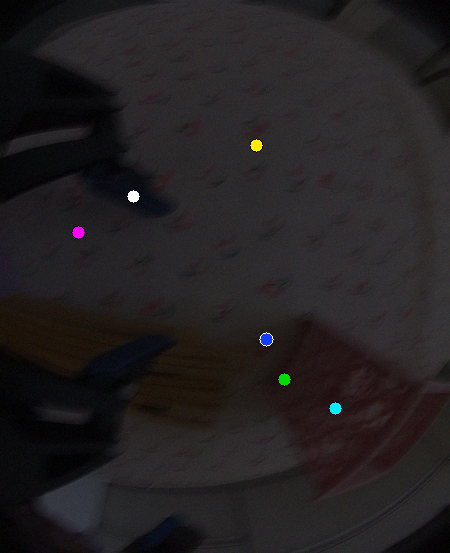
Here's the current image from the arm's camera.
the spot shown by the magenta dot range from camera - 118 mm.
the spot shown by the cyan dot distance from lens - 78 mm.
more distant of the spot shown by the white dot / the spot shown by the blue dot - The spot shown by the blue dot.
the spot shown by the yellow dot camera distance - 123 mm.
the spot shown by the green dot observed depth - 132 mm.
